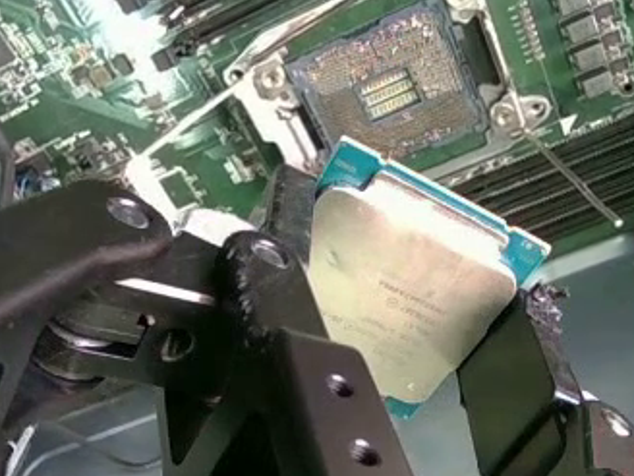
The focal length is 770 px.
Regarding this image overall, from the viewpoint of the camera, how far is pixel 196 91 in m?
0.286

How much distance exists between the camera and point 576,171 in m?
0.290

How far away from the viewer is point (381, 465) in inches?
3.01

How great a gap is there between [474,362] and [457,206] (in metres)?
0.031

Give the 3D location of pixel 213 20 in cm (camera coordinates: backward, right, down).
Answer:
(-27.0, -3.5, -7.4)

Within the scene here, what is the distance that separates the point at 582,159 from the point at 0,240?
24.3 cm

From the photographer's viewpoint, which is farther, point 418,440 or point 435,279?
point 418,440

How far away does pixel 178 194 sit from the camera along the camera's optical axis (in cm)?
30.6

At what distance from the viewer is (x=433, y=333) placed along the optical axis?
0.490 ft

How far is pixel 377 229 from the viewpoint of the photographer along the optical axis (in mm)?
141

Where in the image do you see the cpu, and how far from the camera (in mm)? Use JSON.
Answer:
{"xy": [418, 285], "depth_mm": 145}

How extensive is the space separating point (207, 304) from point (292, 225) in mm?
26

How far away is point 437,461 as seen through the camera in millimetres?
249

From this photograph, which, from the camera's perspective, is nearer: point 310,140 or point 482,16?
point 482,16

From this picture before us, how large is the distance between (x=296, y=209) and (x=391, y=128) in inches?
6.28

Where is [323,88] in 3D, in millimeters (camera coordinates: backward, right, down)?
(-279, 3, -53)

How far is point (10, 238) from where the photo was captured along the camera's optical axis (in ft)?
0.296

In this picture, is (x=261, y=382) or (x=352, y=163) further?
(x=352, y=163)
